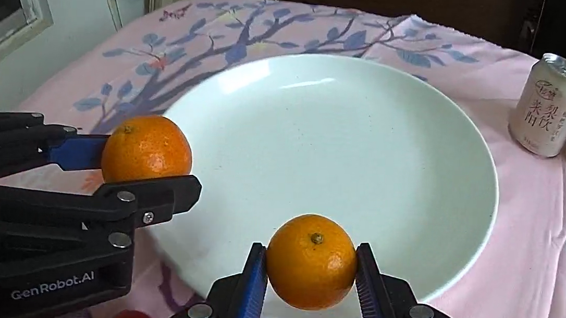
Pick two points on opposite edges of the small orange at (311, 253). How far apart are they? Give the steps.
Real size ≈ 3.6 cm
Opposite edges: (310, 214), (313, 310)
Apparent size = sqrt((313 - 310)^2 + (310 - 214)^2) = 96 px
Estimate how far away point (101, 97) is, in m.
0.32
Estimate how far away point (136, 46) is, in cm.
41.2
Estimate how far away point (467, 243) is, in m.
0.17
